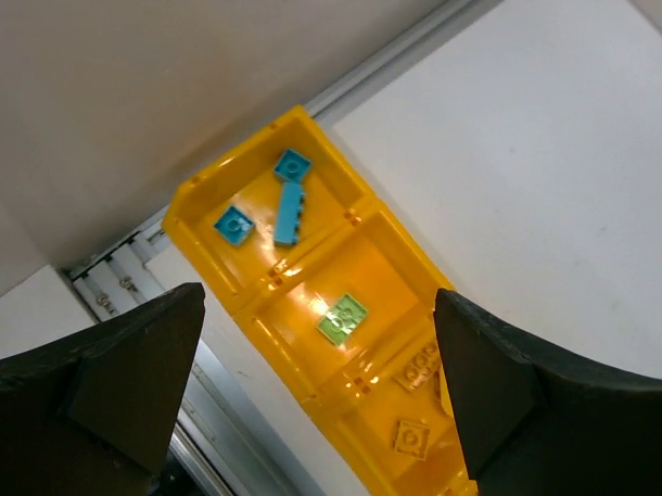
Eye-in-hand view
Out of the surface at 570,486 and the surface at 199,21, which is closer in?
The surface at 570,486.

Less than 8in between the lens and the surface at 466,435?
Yes.

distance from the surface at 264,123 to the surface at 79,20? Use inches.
10.4in.

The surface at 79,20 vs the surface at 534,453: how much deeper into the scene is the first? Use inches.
6.8in.

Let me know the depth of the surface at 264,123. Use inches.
19.7in.

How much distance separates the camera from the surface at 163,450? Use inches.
4.6in.

